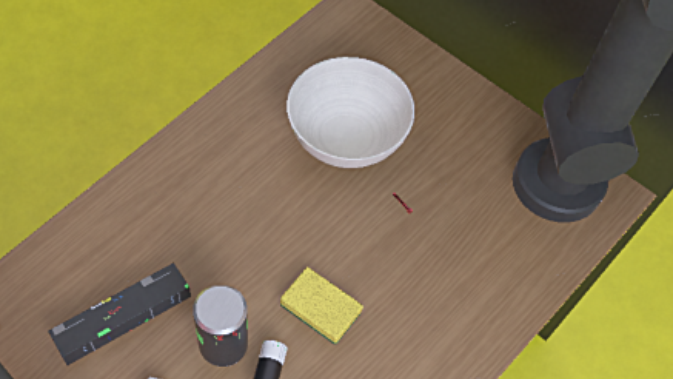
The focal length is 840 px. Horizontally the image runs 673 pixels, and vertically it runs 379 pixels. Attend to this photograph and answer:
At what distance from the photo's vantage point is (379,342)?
3.711 feet

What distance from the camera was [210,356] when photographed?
1066mm

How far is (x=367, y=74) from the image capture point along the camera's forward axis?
1303 mm

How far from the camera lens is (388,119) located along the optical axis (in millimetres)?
1300

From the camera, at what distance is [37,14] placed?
2302 millimetres

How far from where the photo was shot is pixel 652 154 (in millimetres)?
1354

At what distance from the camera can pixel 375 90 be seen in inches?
51.59

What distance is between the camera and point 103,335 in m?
1.069
